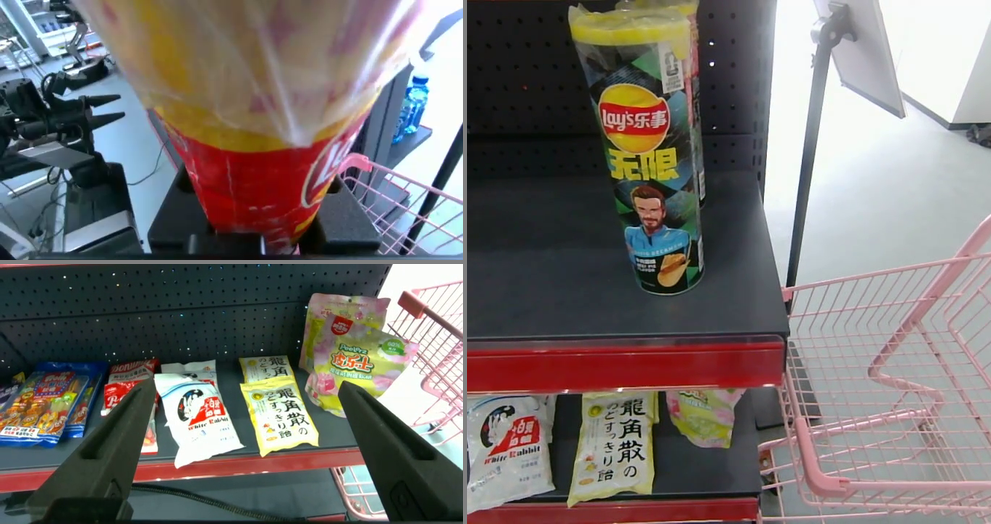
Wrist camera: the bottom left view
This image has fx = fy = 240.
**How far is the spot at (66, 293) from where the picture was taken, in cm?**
The camera is 47.8 centimeters from the spot at (66, 293).

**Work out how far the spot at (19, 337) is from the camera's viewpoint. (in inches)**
The spot at (19, 337) sits about 21.1 inches away.

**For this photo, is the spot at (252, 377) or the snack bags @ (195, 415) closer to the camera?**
The snack bags @ (195, 415) sits closer.

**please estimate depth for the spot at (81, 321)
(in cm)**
52.0 centimeters or so.

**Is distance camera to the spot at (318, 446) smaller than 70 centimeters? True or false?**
True

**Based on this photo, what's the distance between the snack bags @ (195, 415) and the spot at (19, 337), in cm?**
Around 45.0 centimeters.

